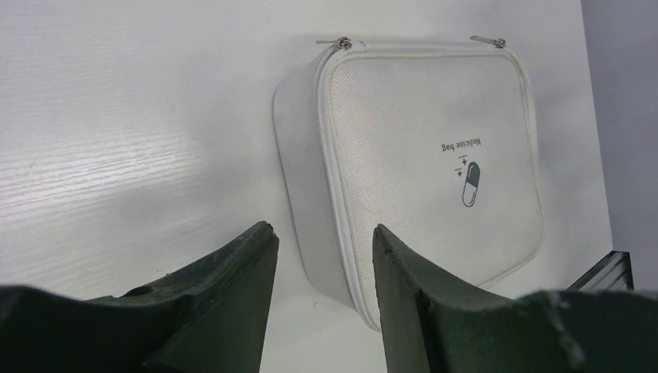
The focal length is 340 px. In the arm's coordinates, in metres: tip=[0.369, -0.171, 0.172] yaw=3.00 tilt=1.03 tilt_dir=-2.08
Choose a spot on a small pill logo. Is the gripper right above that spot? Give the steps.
Small pill logo: pixel (472, 183)
Where the gripper would land: (234, 215)
Offset right in the image ≈ 0.184 m
Offset up in the image ≈ 0.028 m
Image right, in the arm's axes = (cos(yaw), sin(yaw)) = (cos(3.00), sin(3.00)) = (-0.990, 0.141)
Image up, in the arm's axes = (-sin(yaw), cos(yaw)) = (-0.141, -0.990)
Move = offset right × image right + offset up × image up = 0.184 × (-0.990, 0.141) + 0.028 × (-0.141, -0.990) = (-0.186, -0.002) m
Goal = tip + move = (0.369, -0.171) + (-0.186, -0.002) = (0.183, -0.173) m
Distance to move = √((-0.186)² + (-0.002)²) = 0.186 m
Lined up (within 0.02 m)? 0.186 ≥ 0.02, so no
